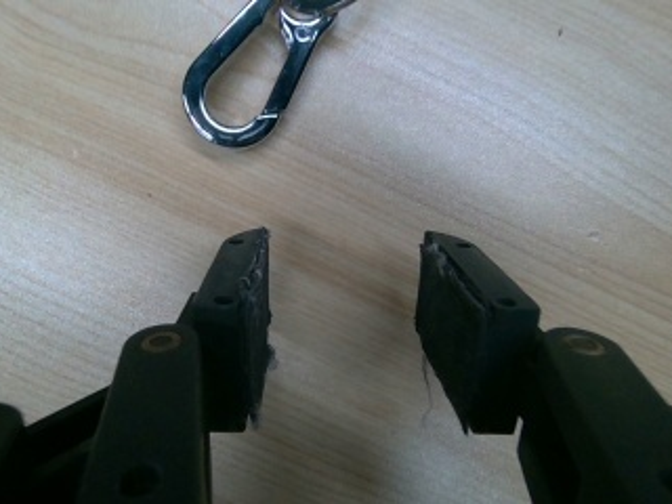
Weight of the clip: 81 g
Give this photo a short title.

Gripper approaching a metal clip

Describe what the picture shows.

Two black gripper fingers are held open over a light wood-grain surface, with a shiny silver clip lying near the top edge.

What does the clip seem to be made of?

It seems to be made of shiny, polished metal.

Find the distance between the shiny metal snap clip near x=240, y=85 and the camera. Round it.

11 cm

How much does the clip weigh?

The clip weighs 81 g.

